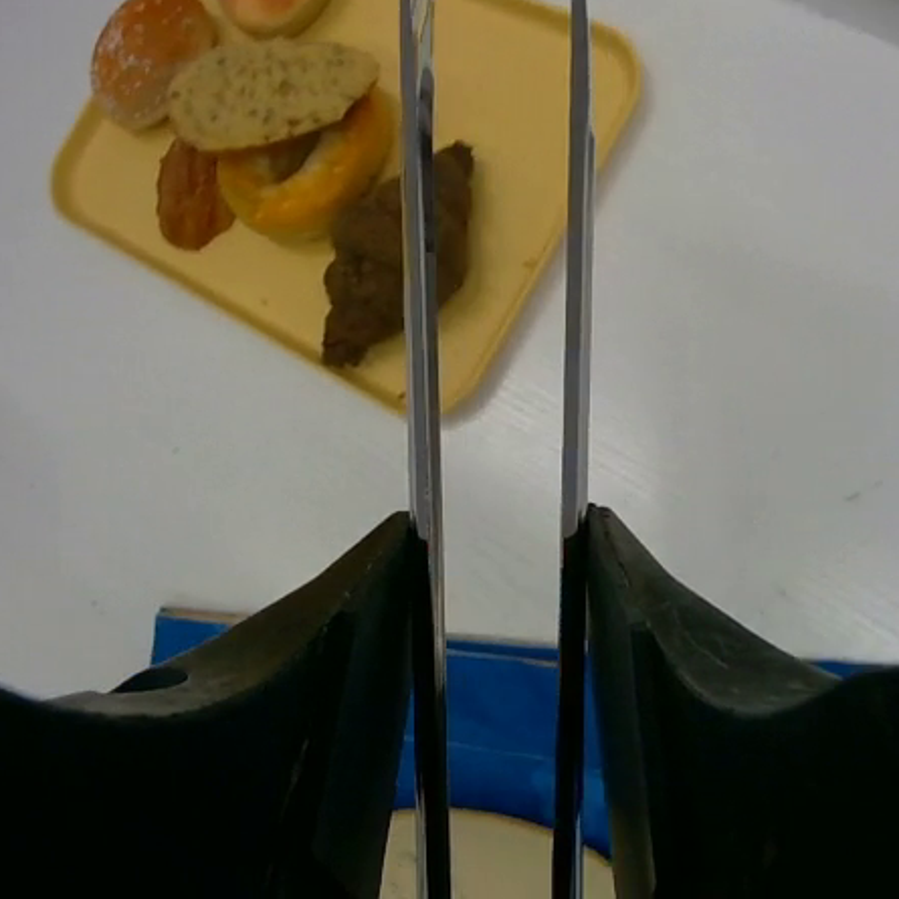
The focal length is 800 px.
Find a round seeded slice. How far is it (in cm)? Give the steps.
Position in the image: (255, 91)
Opposite edges: (169, 104), (376, 79)
Size in the image = √((376 - 169)² + (104 - 79)²) = 209 px
Actual size ≈ 9.9 cm
Distance from the camera = focal length · actual size / size in the image = 800 · 9.9 / 209 = 37.9 cm
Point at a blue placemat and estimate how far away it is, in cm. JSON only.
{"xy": [502, 685], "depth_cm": 35.6}
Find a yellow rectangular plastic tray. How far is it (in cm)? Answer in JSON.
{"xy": [502, 41], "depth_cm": 41.4}
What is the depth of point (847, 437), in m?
0.341
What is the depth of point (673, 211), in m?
0.379
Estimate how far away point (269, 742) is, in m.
0.060
